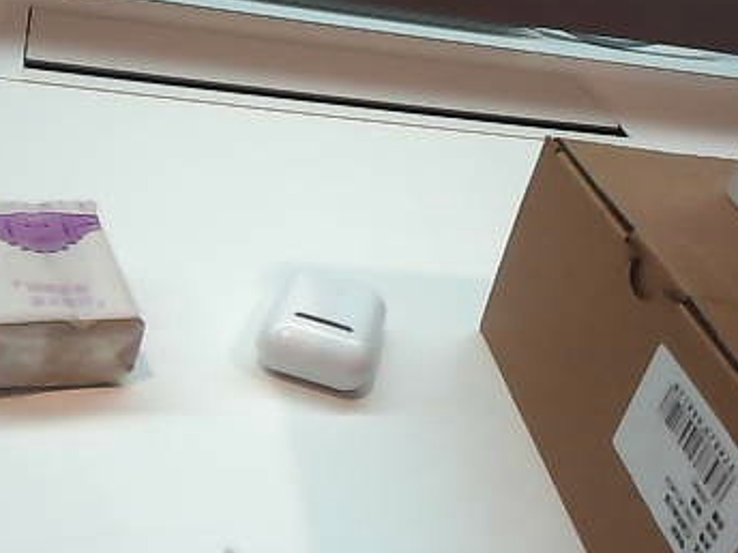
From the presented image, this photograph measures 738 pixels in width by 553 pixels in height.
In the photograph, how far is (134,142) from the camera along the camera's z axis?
0.473 metres

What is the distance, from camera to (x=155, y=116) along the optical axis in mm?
500

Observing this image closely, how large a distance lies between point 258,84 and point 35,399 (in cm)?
30.0

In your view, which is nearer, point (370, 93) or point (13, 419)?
point (13, 419)

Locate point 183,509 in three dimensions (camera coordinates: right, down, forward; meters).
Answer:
(-0.056, 0.070, 0.291)

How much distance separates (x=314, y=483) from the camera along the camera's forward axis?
31.2cm

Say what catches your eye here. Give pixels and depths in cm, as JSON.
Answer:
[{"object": "box", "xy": [715, 457], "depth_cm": 25.9}, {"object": "small white oval case", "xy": [322, 333], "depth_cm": 34.1}, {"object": "purple label", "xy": [35, 232], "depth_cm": 33.7}]

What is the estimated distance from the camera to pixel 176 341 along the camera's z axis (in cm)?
35.3

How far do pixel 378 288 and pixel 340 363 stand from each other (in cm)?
8.4

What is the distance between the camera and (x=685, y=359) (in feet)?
0.903

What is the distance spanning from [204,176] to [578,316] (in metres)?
0.206

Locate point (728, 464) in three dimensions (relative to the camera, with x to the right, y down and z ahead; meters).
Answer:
(0.090, 0.047, 0.255)

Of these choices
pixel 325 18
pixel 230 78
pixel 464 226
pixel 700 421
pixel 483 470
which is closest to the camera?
pixel 700 421

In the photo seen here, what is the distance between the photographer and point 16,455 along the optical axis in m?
0.291

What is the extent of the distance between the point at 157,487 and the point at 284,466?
4.3 cm

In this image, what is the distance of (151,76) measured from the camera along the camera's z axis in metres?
0.543

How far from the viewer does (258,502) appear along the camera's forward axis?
11.79 inches

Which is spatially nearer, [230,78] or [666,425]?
[666,425]
